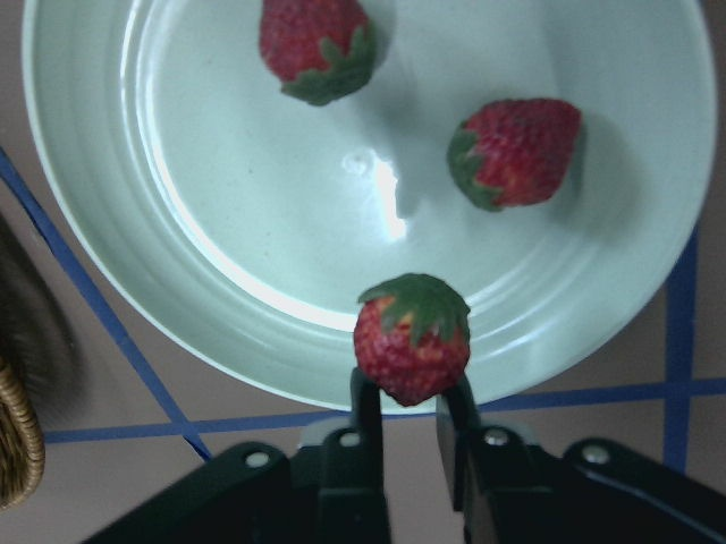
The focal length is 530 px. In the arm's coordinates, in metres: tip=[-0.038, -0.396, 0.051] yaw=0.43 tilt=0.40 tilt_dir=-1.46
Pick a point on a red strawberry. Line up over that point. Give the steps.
Red strawberry: at (511, 152)
Spot straight below the gripper: (422, 291)
Offset right in the image ~ 0.023 m
Offset up in the image ~ 0.067 m
Image right, in the arm's axes = (cos(yaw), sin(yaw)) = (cos(0.43), sin(0.43)) = (0.909, 0.417)
Image up, in the arm's axes = (-sin(yaw), cos(yaw)) = (-0.417, 0.909)
Move = offset right * image right + offset up * image up = 0.023 * (0.909, 0.417) + 0.067 * (-0.417, 0.909) = (-0.007, 0.070) m
Target = tip + move = (-0.038, -0.396) + (-0.007, 0.070) = (-0.045, -0.326) m
Distance to move = sqrt((-0.007)**2 + 0.070**2) = 0.070 m
Lined up to begin with (within 0.02 m)? 0.070 >= 0.02, so no
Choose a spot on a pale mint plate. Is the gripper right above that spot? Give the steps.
Pale mint plate: at (241, 209)
Spot straight below the gripper: (422, 291)
Offset right in the image ~ -0.066 m
Offset up in the image ~ 0.034 m
Image right, in the arm's axes = (cos(yaw), sin(yaw)) = (cos(0.43), sin(0.43)) = (0.909, 0.417)
Image up, in the arm's axes = (-sin(yaw), cos(yaw)) = (-0.417, 0.909)
Move = offset right * image right + offset up * image up = -0.066 * (0.909, 0.417) + 0.034 * (-0.417, 0.909) = (-0.074, 0.003) m
Target = tip + move = (-0.038, -0.396) + (-0.074, 0.003) = (-0.112, -0.393) m
Distance to move = sqrt((-0.074)**2 + 0.003**2) = 0.074 m
Lined up (within 0.02 m)? 0.074 >= 0.02, so no
